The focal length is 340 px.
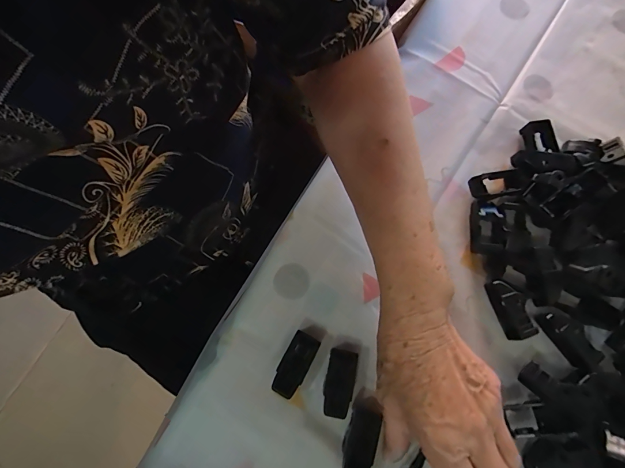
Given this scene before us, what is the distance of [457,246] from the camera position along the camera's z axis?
0.318 m

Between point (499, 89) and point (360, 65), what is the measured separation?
0.197 m

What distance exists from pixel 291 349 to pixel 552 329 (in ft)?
0.738

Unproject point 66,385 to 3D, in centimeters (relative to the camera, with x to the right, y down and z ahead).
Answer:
(-58.4, 36.0, 81.2)

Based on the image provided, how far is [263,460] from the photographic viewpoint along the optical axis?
0.272 meters

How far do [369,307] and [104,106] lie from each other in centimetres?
24.4

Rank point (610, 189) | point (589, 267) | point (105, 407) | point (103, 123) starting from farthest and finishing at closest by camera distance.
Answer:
point (105, 407) > point (610, 189) > point (589, 267) > point (103, 123)

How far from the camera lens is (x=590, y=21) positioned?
1.222 ft

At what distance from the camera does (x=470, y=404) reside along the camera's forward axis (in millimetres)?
223

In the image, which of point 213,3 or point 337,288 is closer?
point 213,3

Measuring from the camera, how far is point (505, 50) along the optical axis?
36.1 cm

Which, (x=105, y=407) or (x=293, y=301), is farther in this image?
(x=105, y=407)

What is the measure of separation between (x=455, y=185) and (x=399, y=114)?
4.84 inches

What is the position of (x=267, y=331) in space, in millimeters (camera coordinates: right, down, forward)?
(-40, 85, 299)

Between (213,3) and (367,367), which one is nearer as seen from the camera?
(213,3)

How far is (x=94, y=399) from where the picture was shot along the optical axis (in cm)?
80.4

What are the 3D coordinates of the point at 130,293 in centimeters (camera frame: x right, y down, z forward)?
(-18.7, 6.1, 35.1)

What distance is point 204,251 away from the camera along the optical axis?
0.380 m

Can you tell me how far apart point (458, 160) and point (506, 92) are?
91 mm

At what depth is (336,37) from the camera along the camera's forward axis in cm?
23.1

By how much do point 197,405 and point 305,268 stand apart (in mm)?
143

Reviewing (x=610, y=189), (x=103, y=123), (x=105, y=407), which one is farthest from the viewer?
(x=105, y=407)

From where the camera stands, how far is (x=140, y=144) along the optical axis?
0.858 ft
